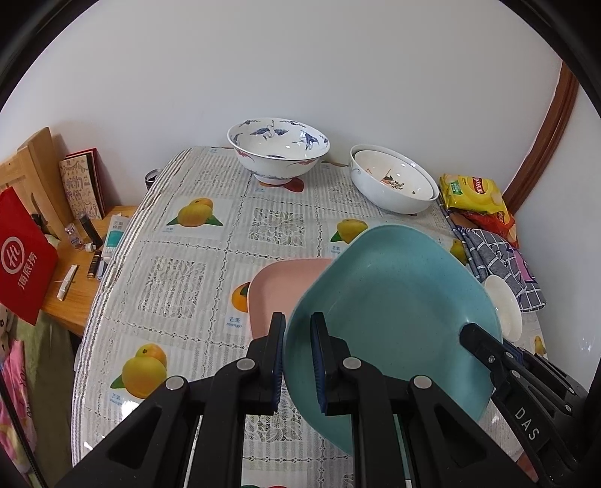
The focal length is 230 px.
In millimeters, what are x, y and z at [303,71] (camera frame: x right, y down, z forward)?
(13, -371, 340)

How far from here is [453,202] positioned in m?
0.434

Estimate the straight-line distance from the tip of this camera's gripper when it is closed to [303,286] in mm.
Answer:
143

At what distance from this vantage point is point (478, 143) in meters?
0.418

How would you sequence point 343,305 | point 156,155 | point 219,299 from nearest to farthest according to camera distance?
point 343,305
point 219,299
point 156,155

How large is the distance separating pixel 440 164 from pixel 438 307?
0.522 m

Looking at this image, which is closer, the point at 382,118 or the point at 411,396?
the point at 411,396

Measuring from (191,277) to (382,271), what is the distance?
220mm

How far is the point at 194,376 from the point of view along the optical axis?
0.198 metres

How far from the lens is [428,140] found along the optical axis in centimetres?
44.1

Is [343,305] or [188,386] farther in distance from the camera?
[343,305]

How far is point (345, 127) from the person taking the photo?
437mm

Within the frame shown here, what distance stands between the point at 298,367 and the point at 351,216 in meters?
0.315

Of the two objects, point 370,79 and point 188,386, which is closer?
point 188,386

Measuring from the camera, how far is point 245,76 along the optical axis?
34.0 cm

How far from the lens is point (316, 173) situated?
0.448 m

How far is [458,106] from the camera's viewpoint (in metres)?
0.352

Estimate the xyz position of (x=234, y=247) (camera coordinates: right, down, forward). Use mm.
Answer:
(-82, -19, 300)

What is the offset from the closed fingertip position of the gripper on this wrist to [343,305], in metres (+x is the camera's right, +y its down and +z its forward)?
(0.028, -0.008, 0.006)

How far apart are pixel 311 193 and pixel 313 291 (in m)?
0.313

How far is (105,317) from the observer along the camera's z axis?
0.205 meters

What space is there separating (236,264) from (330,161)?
34.9 centimetres

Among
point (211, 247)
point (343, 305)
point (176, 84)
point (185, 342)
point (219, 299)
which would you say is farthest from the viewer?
point (176, 84)

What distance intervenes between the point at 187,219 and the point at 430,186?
0.461m

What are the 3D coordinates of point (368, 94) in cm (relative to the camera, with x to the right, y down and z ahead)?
(14.8, -34.7, 37.2)

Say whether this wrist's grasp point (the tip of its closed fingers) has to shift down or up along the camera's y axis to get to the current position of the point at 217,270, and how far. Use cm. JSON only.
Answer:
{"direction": "up", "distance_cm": 2.4}

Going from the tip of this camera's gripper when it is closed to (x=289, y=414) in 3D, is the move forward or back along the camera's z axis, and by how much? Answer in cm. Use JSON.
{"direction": "forward", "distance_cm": 6.3}
